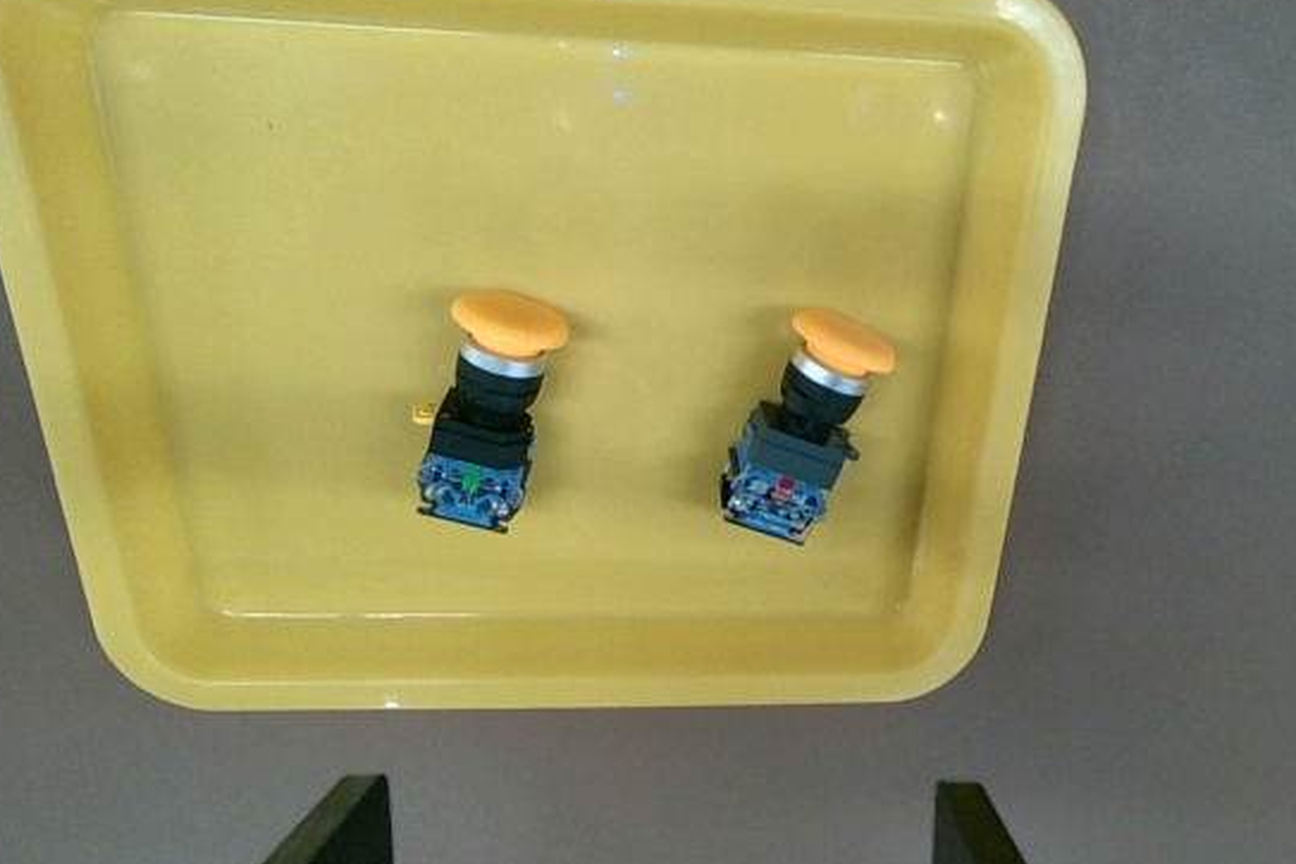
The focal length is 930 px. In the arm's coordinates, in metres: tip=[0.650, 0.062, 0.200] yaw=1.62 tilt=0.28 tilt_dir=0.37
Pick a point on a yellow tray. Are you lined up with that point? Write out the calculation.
Yellow tray: at (258, 139)
Going straight down, the gripper lands at: (652, 428)
Offset right in the picture ≈ -0.123 m
Offset up in the picture ≈ 0.105 m
Picture right, in the arm's axes = (cos(yaw), sin(yaw)) = (cos(1.62), sin(1.62)) = (-0.049, 0.999)
Picture up, in the arm's axes = (-sin(yaw), cos(yaw)) = (-0.999, -0.049)
Move = offset right × picture right + offset up × picture up = -0.123 × (-0.049, 0.999) + 0.105 × (-0.999, -0.049) = (-0.099, -0.128) m
Goal = tip + move = (0.650, 0.062) + (-0.099, -0.128) = (0.551, -0.066) m
Distance to move = √((-0.099)² + (-0.128)²) = 0.162 m
Lined up (within 0.02 m)? 0.162 ≥ 0.02, so no
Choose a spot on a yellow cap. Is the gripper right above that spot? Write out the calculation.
Yellow cap: at (514, 328)
Going straight down, the gripper lands at: (652, 428)
Offset right in the picture ≈ -0.043 m
Offset up in the picture ≈ 0.047 m
Picture right, in the arm's axes = (cos(yaw), sin(yaw)) = (cos(1.62), sin(1.62)) = (-0.049, 0.999)
Picture up, in the arm's axes = (-sin(yaw), cos(yaw)) = (-0.999, -0.049)
Move = offset right × picture right + offset up × picture up = -0.043 × (-0.049, 0.999) + 0.047 × (-0.999, -0.049) = (-0.045, -0.045) m
Goal = tip + move = (0.650, 0.062) + (-0.045, -0.045) = (0.605, 0.017) m
Distance to move = √((-0.045)² + (-0.045)²) = 0.064 m
Lined up (within 0.02 m)? 0.064 ≥ 0.02, so no
